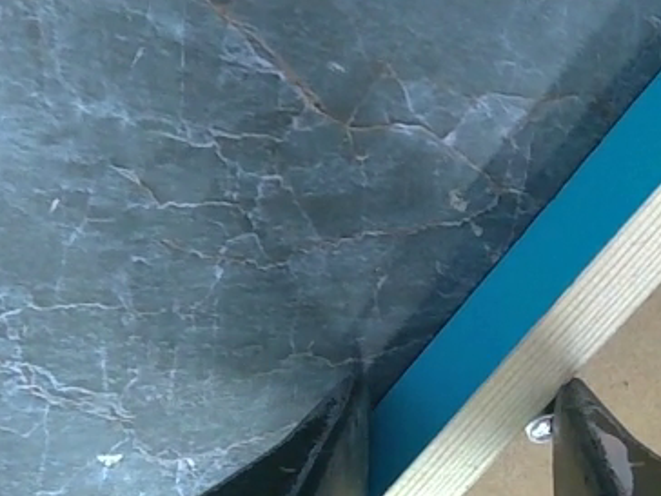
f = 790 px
point (327, 88) depth from viewpoint:
12.2 centimeters
distance between point (111, 189) and point (327, 88):
3.5 centimeters
range to point (111, 189):
12.5 centimeters
distance from camera to point (420, 142):
12.8 centimeters
proximity winner point (576, 424) vs point (411, 297):
point (576, 424)
depth to point (305, 366):
14.5 centimeters
point (576, 424)–point (456, 455) distance:
3.9 centimeters
estimated depth of point (456, 455):
14.7 centimeters
